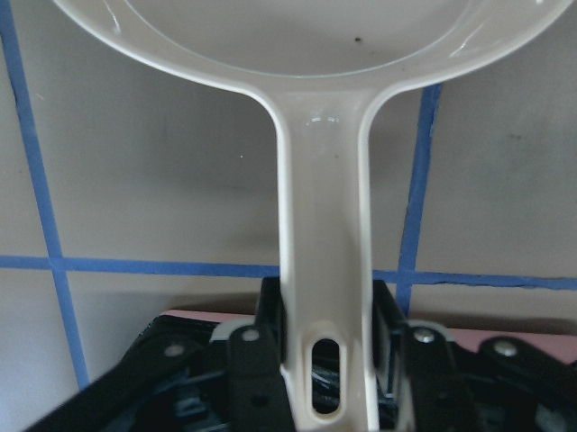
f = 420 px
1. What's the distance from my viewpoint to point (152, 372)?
95 mm
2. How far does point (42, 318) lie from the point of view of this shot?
276 mm
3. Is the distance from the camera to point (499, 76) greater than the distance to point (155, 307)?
no
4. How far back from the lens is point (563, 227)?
248 mm
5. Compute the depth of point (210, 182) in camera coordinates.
246 mm
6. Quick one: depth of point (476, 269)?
256 mm
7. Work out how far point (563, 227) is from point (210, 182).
211 mm
